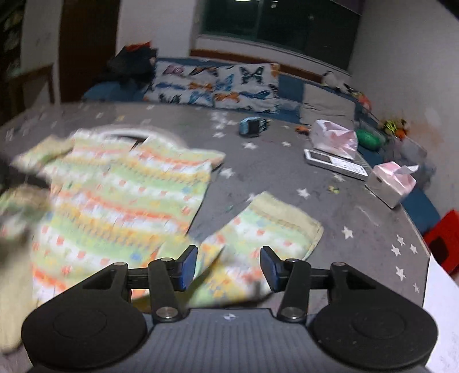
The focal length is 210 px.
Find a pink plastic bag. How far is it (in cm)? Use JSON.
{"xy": [334, 137], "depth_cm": 45.0}
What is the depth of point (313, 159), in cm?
40.2
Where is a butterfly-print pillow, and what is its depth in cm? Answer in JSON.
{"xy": [217, 85], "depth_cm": 167.7}
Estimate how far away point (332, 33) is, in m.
1.98
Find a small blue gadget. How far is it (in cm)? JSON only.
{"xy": [252, 126], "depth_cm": 44.7}
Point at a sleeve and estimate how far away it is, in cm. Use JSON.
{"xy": [266, 238], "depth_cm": 23.1}
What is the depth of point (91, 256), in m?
0.17
